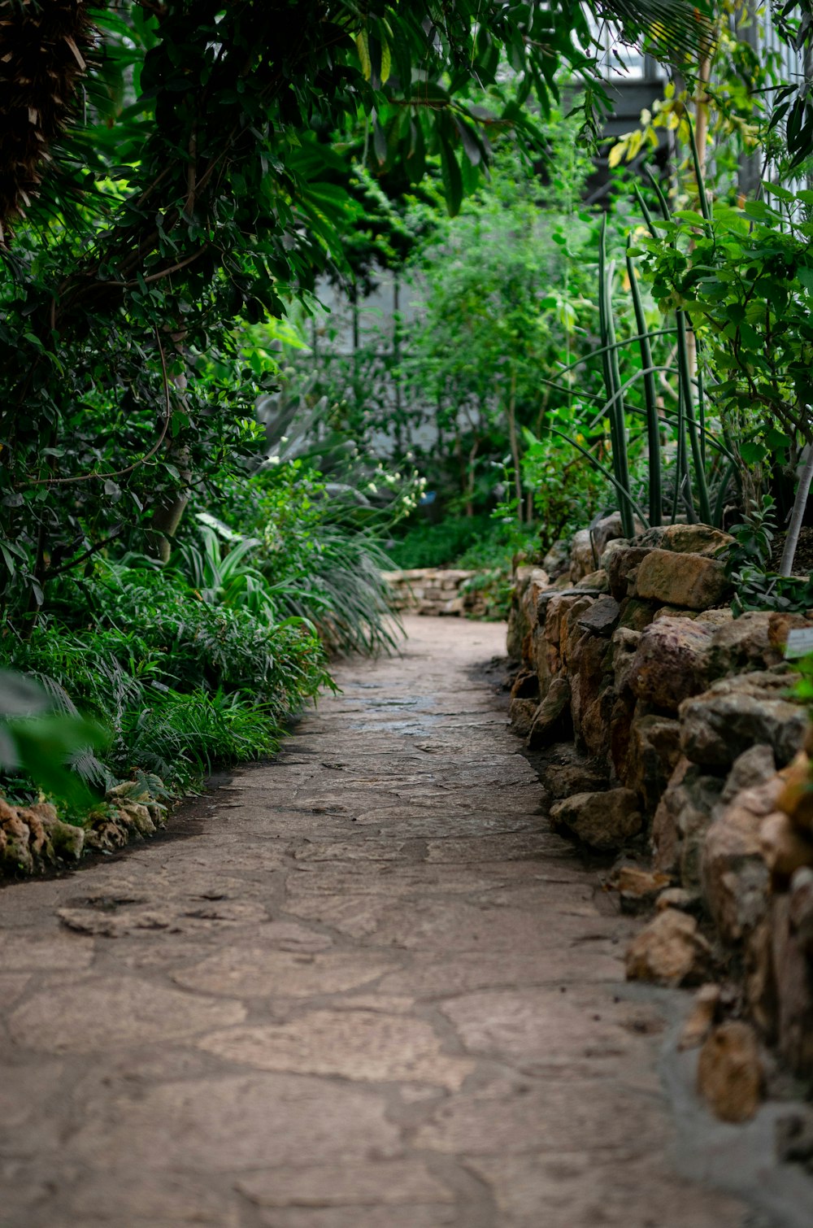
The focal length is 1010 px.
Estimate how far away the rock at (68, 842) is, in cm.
277.3
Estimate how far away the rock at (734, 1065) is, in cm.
147.7
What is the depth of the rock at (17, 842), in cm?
265.4
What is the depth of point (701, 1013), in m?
1.658
